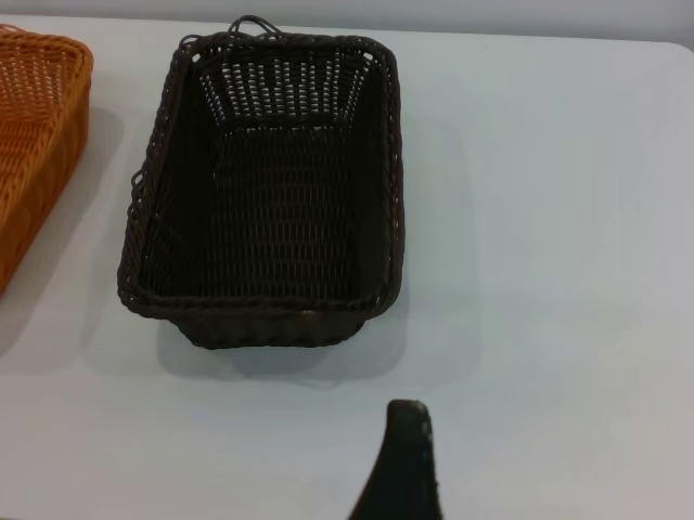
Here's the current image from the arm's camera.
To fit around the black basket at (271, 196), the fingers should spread 20 cm.
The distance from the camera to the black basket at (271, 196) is 60 cm.
